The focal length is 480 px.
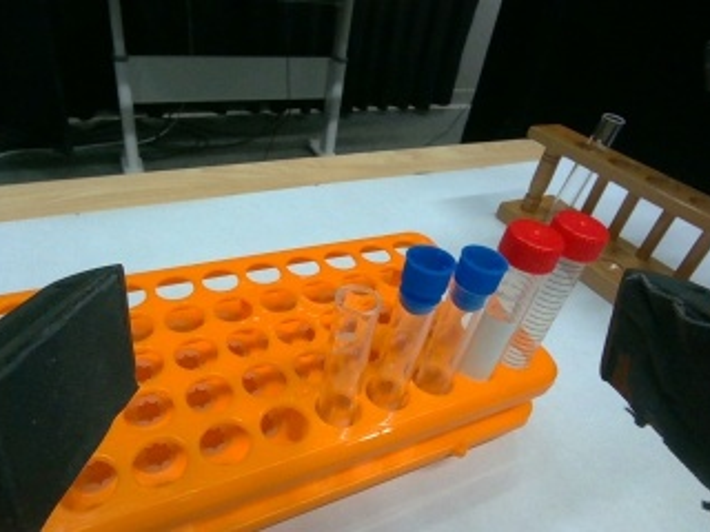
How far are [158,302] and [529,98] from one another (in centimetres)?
140.0

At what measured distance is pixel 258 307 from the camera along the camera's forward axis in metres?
0.23

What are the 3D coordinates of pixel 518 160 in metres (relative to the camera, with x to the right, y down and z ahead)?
(0.203, -0.132, 0.620)

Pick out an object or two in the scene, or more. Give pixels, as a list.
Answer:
- clear uncapped tube (347,353)

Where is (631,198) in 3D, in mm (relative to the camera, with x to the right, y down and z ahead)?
(215, -53, 390)

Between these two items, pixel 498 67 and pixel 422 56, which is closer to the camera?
pixel 498 67

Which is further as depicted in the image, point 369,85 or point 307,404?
point 369,85

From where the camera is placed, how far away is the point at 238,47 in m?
1.92

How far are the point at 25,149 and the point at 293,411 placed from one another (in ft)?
6.41

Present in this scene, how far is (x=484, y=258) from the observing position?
0.17m

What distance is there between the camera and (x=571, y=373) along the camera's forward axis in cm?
29.7

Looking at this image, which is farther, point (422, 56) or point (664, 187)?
point (422, 56)

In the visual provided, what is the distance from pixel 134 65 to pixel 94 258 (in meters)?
1.43

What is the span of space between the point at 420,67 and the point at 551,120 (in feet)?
4.30

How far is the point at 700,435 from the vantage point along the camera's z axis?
0.07m

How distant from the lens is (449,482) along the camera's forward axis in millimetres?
225

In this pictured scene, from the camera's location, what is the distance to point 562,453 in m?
0.25

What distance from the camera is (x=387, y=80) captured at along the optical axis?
243.2cm
